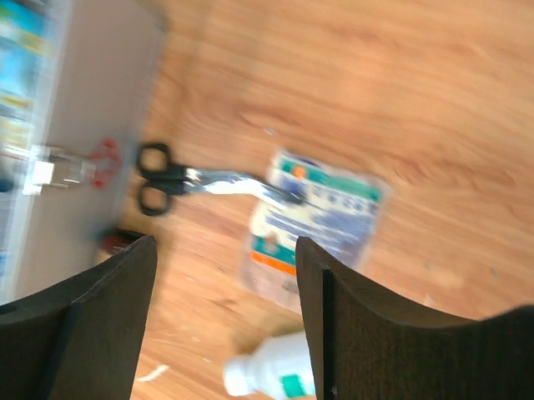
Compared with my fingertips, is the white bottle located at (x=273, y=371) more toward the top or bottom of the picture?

Bottom.

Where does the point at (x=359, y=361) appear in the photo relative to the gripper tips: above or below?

Below.

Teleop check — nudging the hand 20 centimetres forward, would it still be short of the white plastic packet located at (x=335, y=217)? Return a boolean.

False

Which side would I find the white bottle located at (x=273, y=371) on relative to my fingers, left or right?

Right.

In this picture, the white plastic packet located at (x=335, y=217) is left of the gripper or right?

Right.

